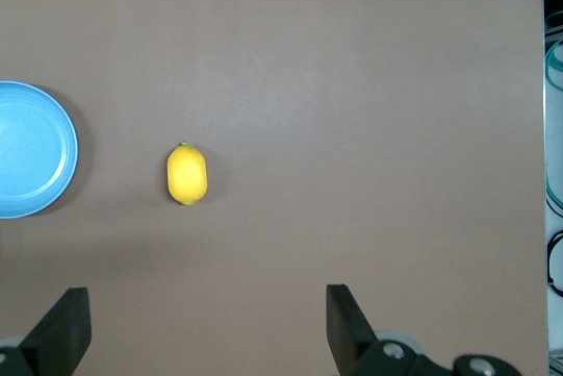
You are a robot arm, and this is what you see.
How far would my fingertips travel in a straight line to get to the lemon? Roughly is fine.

42 cm

